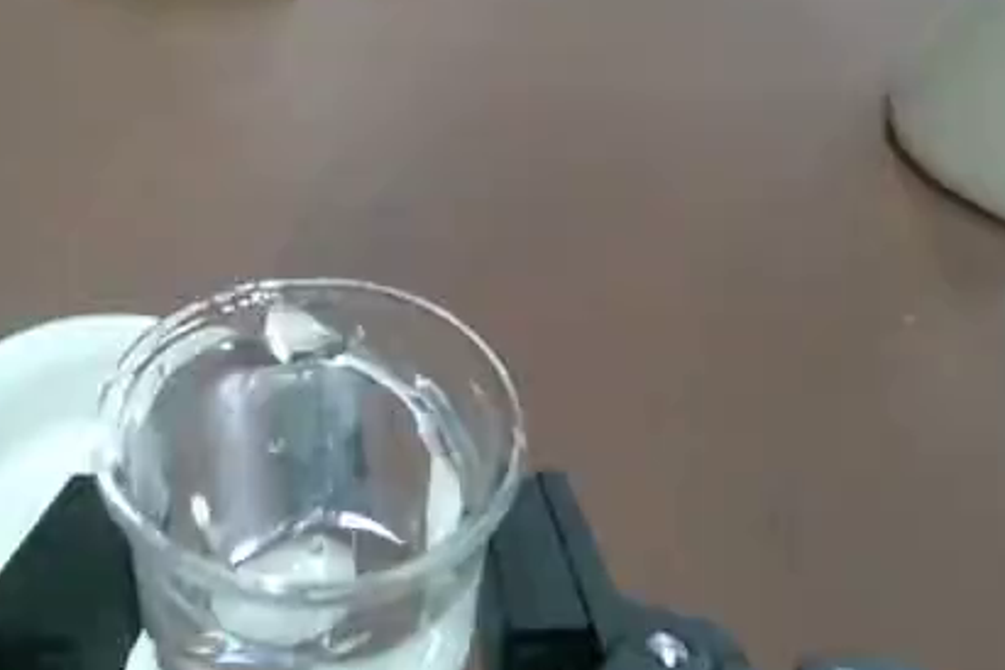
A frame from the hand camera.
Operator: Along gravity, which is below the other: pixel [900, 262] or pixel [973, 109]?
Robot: pixel [900, 262]
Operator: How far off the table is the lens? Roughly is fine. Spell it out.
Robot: thirty centimetres
